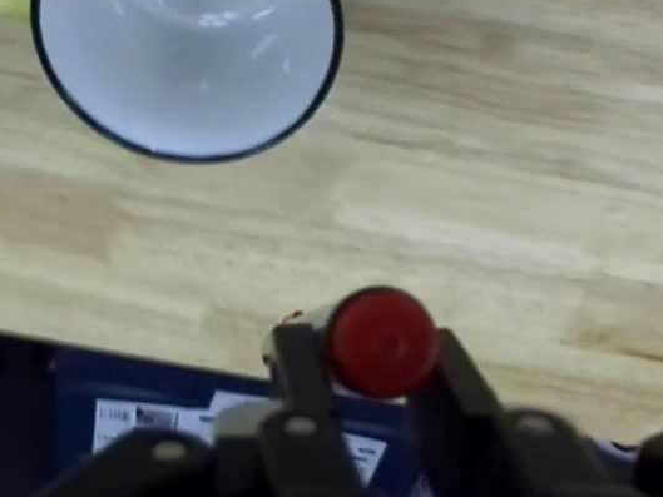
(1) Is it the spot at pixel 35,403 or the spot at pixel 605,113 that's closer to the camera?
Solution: The spot at pixel 605,113.
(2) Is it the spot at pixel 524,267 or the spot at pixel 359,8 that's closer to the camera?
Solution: The spot at pixel 359,8.
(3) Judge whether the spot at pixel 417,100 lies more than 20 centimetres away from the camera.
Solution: Yes.
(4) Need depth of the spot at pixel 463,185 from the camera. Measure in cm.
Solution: 43.4 centimetres.
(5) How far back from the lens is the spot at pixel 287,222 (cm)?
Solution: 45.1 centimetres.
